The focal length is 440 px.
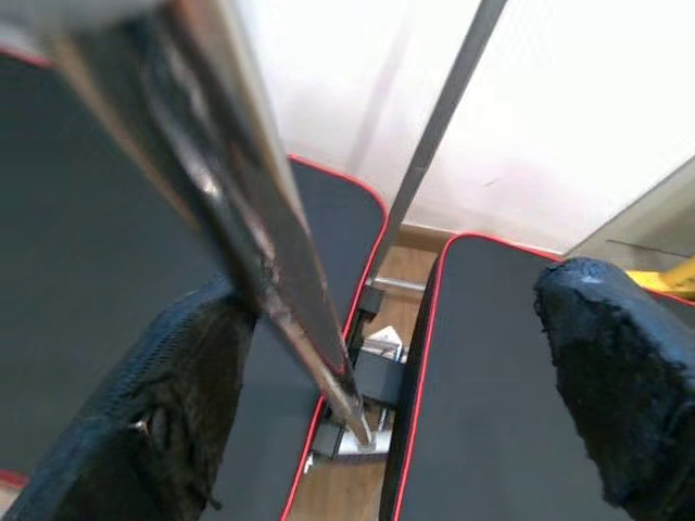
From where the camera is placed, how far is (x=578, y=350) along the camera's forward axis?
80 mm

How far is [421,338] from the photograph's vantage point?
32.0 cm

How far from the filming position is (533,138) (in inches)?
24.46

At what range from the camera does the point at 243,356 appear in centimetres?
8.6

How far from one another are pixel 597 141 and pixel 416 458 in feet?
1.803

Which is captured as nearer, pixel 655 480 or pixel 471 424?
pixel 655 480

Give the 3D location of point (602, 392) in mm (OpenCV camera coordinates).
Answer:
(44, 23, 76)

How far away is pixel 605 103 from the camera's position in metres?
0.557

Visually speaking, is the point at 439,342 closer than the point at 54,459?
No

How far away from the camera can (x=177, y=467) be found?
0.066m

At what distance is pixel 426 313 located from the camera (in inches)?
13.14

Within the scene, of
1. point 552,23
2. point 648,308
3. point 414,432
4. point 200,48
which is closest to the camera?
point 200,48

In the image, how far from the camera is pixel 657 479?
0.065m

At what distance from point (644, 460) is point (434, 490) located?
0.711 ft

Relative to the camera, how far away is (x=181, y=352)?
67 millimetres

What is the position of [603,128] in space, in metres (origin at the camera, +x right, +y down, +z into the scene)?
(0.346, -0.175, 0.593)

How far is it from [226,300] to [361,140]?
1.912ft

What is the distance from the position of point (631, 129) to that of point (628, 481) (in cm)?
65.5

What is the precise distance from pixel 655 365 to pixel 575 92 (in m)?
0.580

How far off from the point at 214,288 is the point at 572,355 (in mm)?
69

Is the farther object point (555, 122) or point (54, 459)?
point (555, 122)

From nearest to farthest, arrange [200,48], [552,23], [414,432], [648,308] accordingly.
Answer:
[200,48] < [648,308] < [414,432] < [552,23]

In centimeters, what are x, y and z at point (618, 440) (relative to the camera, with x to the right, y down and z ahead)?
(4.4, 3.0, 7.2)
